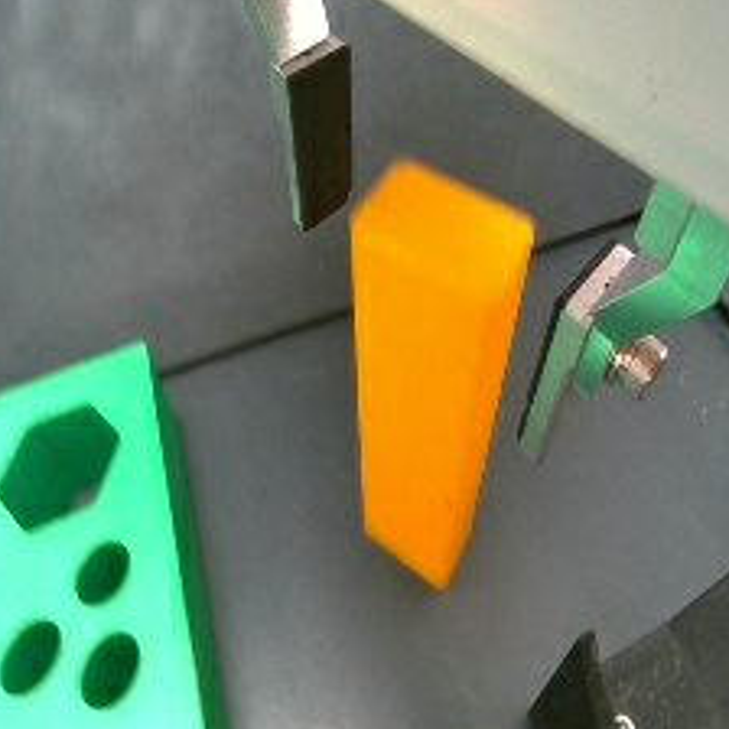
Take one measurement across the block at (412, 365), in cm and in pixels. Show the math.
Physical span ≈ 14.7 cm
Opposite edges: (375, 540), (453, 181)
Span in the image = sqrt((453 - 375)^2 + (540 - 181)^2) = 367 px
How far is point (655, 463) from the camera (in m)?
0.29
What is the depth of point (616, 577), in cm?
26.1
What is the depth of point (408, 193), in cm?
16.0
